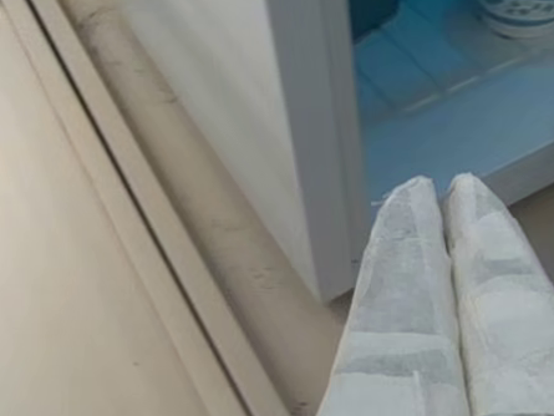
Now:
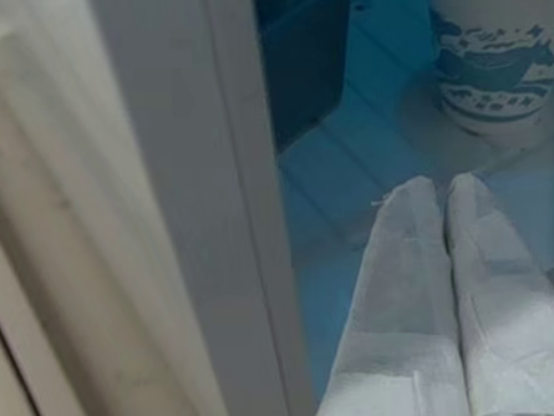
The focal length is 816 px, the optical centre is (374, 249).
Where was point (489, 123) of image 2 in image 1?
[518, 27]
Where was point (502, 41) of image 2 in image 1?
out of view
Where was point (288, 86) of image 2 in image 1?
out of view
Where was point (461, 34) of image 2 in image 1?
out of view
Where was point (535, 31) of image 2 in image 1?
out of view
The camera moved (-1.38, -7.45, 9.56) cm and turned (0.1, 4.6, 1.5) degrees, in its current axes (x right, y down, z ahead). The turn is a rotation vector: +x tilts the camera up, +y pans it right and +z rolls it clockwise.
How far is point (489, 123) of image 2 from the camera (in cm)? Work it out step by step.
In image 1: (518, 27)
Lens distortion: small
Without the rotation = (518, 27) rotated by (-0.1, -4.6, -1.5) degrees = (445, 28)
Disparity in y = 28 − 123 = -95 px
Pixels from centre = 28 − 249 = -221 px
Depth = (focal length × move down − pixels from centre × move ahead) ÷ disparity = (816 × (-7.45) − (-221) × 9.56) ÷ (-95) = (-6079.2 − (-2112.76)) ÷ (-95) = -3966.44 ÷ (-95) = 41.8 cm
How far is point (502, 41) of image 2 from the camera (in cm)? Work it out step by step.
In image 1: out of view, so can't triangulate
Estimated depth ≈ 36.6 cm
